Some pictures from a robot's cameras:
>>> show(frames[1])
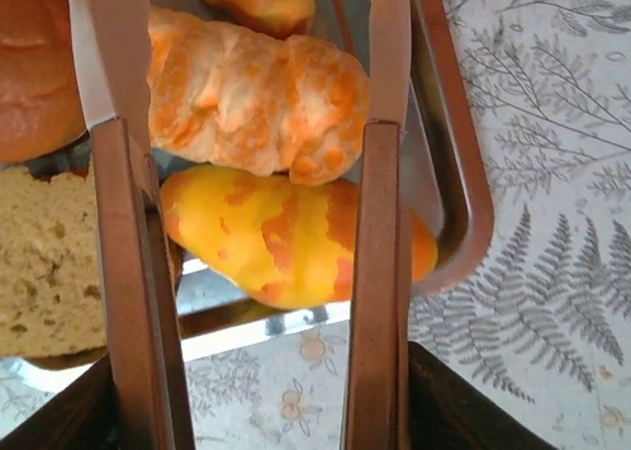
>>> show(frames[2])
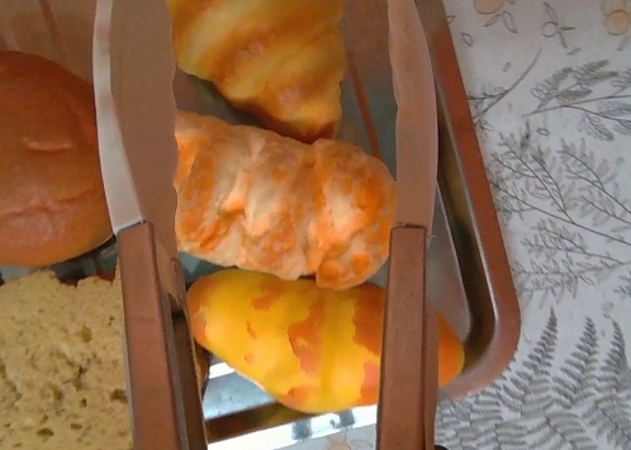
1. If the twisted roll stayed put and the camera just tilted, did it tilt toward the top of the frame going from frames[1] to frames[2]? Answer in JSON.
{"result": "yes"}
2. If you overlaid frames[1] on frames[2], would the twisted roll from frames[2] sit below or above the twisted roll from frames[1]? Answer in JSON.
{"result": "below"}
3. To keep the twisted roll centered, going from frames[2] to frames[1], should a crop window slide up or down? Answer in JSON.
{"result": "up"}
